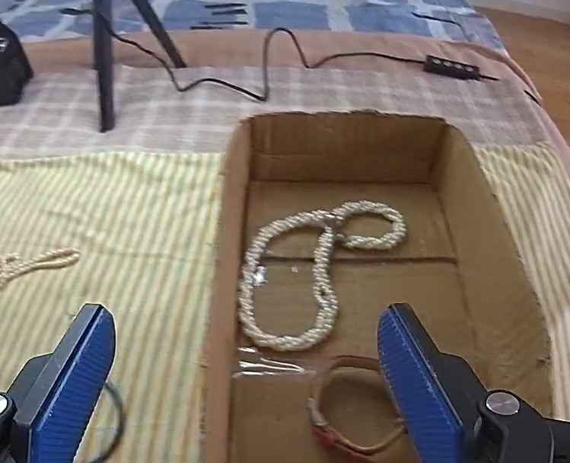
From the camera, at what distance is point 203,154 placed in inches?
15.85

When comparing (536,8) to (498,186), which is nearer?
(498,186)

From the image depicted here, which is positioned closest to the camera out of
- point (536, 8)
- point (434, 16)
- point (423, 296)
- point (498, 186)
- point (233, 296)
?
point (233, 296)

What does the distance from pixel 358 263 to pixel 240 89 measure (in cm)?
23.8

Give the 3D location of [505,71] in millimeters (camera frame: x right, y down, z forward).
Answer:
(286, -195, 527)

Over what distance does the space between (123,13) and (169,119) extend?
1.123ft

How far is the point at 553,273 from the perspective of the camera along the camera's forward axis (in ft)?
1.051

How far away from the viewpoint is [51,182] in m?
0.375

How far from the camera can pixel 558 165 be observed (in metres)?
0.396

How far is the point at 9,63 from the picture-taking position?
44.0 cm

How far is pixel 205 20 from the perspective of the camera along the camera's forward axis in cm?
63.4

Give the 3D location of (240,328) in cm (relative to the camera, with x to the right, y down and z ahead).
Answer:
(-2.7, 6.1, 28.7)

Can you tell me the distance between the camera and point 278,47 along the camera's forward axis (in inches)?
21.30

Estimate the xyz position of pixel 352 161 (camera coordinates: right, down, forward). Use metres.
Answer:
(0.054, -0.054, 0.364)

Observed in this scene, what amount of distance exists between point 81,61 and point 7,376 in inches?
16.56

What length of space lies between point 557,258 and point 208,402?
28.6 cm

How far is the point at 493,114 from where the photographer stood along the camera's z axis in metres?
0.461

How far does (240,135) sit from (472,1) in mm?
1616

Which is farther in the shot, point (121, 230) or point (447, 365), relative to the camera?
point (121, 230)

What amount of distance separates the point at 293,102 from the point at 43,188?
257mm

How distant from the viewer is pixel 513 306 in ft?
0.829

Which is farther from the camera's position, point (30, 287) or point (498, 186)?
point (498, 186)

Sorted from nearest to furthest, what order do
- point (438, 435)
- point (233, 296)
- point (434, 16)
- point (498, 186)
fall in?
1. point (438, 435)
2. point (233, 296)
3. point (498, 186)
4. point (434, 16)
